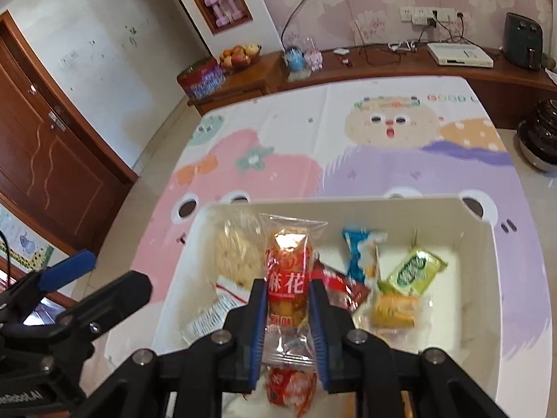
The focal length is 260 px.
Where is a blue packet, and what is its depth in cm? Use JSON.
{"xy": [362, 241], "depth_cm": 26.1}
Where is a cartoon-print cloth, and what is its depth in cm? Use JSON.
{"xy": [388, 136], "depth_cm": 38.7}
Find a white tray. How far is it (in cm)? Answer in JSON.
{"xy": [466, 291], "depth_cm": 20.7}
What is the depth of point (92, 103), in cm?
151.2
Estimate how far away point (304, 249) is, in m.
0.118
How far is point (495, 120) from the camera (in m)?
1.020
